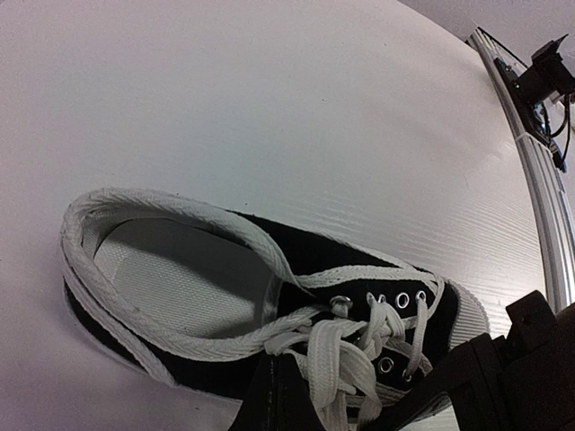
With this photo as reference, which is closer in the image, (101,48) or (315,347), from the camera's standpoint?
(315,347)

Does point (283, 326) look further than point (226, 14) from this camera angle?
No

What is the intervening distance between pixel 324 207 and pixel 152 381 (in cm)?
15.0

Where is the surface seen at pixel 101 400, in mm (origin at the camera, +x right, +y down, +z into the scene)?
(-92, 98, 119)

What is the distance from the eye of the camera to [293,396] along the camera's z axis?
67 millimetres

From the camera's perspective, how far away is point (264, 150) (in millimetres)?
209

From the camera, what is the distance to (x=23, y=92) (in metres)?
0.17

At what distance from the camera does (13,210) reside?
0.14 meters

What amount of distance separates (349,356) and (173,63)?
237 mm

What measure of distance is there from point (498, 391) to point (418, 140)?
238mm

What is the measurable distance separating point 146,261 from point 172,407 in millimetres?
80

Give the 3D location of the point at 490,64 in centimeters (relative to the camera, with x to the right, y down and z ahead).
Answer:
(40.7, -28.2, 44.8)

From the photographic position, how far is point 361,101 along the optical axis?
10.41 inches

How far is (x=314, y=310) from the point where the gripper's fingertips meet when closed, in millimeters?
29

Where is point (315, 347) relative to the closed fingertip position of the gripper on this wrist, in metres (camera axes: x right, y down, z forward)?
(0.013, -0.006, 0.004)

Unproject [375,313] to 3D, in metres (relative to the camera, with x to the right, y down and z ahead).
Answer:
(0.039, 0.042, 0.116)

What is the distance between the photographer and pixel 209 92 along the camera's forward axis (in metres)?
0.22

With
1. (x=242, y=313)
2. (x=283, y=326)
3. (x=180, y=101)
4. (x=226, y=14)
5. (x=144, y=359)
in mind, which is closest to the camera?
(x=144, y=359)

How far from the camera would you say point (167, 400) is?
0.13m

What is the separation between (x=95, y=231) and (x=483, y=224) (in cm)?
31.1

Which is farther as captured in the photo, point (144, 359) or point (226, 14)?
point (226, 14)

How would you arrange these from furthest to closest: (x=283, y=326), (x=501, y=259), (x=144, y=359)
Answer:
(x=501, y=259)
(x=283, y=326)
(x=144, y=359)

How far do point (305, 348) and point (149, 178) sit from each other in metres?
0.14

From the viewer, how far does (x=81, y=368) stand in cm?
12.2

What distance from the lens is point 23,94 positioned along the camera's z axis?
0.553 ft

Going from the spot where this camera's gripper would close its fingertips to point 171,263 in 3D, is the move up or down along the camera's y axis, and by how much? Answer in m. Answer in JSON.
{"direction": "up", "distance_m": 0.030}

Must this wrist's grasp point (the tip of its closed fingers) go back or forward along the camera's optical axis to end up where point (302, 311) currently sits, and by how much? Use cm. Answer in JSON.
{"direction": "forward", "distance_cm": 2.2}
